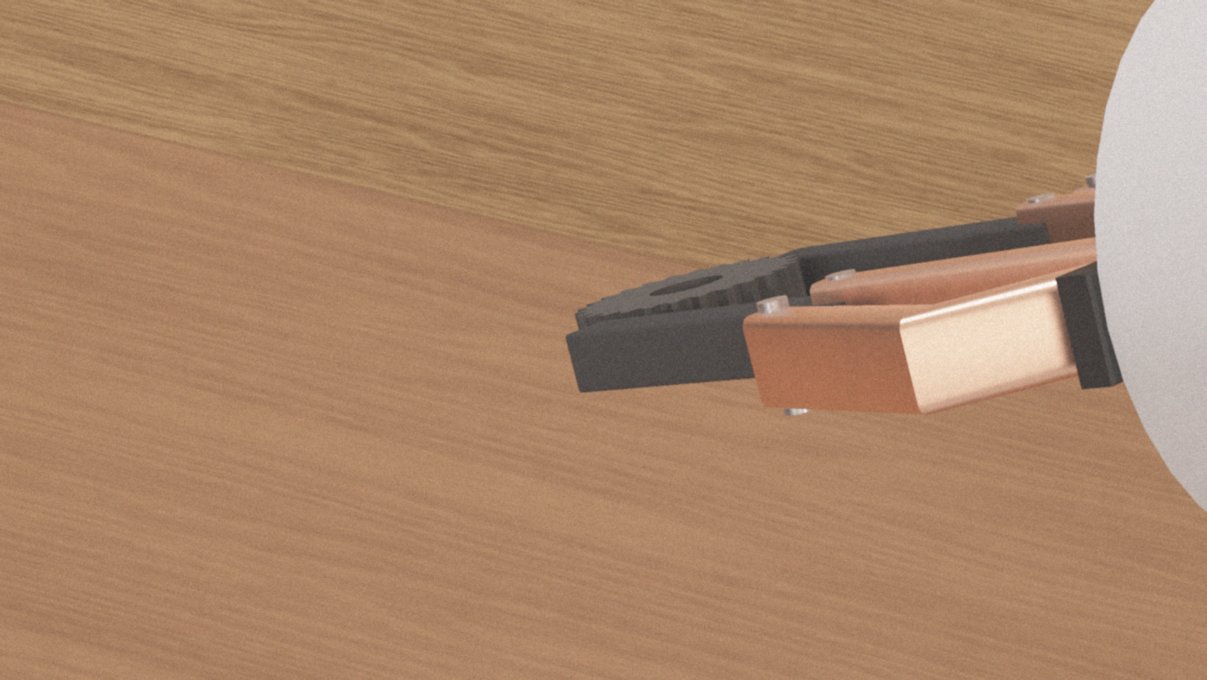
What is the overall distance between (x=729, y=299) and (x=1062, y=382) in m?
0.295

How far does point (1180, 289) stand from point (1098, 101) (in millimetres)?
1505

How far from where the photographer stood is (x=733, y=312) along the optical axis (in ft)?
1.717

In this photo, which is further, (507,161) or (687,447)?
(507,161)

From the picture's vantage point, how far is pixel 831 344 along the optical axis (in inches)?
18.77

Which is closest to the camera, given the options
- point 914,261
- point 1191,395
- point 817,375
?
point 1191,395

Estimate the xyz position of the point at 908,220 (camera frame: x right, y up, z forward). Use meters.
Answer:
(0.166, 0.065, 1.897)

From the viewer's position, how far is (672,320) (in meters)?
0.532

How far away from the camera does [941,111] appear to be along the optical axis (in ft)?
6.325

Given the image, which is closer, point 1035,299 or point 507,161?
point 1035,299

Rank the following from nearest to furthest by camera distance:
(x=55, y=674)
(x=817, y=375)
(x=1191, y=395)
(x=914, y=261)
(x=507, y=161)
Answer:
(x=1191, y=395), (x=817, y=375), (x=914, y=261), (x=55, y=674), (x=507, y=161)

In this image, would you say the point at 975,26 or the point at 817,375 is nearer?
the point at 817,375

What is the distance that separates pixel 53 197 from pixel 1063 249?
43.0 cm

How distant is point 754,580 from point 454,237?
0.380 ft

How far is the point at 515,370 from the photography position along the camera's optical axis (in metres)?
0.835

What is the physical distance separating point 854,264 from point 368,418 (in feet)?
0.930

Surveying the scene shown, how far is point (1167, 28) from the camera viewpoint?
1.495ft

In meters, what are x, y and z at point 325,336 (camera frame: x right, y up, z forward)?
(-0.067, 0.001, 0.840)

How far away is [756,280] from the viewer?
55.4 cm

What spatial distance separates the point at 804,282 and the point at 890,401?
10.9 centimetres

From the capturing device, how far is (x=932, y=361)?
18.10 inches

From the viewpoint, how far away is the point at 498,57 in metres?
1.950

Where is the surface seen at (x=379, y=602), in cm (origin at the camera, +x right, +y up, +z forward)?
(-5.2, -6.1, 80.8)
